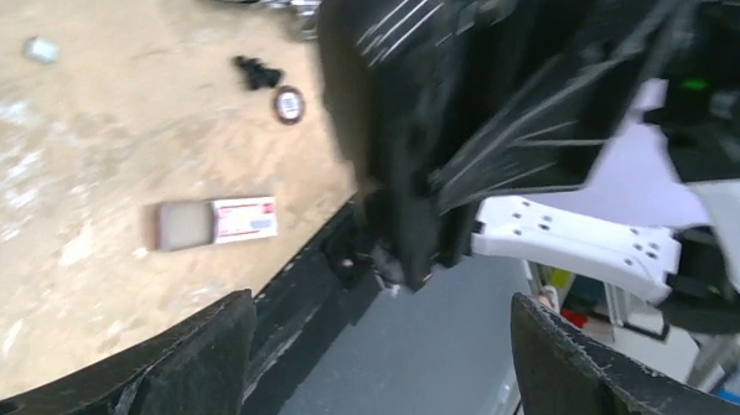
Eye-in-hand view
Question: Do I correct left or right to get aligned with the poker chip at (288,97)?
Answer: left

